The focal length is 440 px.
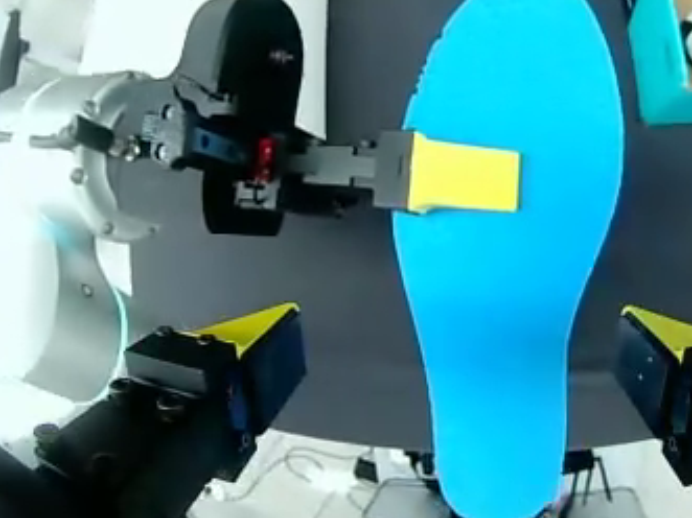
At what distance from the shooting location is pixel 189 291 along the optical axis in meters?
0.684

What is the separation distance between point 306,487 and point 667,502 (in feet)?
4.182

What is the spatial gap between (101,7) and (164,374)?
2.385 ft

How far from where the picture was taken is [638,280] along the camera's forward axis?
439 mm

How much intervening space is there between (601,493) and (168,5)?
1.440 metres

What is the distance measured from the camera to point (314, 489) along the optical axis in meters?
1.559

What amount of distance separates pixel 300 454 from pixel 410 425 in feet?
3.791

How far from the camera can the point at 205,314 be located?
674mm

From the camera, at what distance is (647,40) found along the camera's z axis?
0.345 m

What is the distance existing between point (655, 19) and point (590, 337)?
0.372 m

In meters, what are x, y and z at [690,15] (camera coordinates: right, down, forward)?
(0.389, -0.269, 0.334)

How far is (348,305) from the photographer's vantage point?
1.898 feet

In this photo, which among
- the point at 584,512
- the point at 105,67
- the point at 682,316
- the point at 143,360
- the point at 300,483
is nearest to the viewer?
the point at 143,360

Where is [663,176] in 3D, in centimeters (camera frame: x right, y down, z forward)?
(36.8, -8.3, 41.4)

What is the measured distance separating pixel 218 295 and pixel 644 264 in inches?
23.04

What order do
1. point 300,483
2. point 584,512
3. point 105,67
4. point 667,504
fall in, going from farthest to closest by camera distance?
point 300,483
point 667,504
point 584,512
point 105,67

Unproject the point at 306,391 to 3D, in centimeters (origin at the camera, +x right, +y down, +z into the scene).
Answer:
(-6.4, 19.1, 61.9)

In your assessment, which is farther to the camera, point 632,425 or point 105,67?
point 105,67

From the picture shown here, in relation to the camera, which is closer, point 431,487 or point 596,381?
point 596,381

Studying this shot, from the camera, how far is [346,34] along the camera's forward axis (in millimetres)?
548

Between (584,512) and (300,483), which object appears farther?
(300,483)

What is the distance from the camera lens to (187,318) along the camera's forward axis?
692mm

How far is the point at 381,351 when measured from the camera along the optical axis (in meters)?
0.568
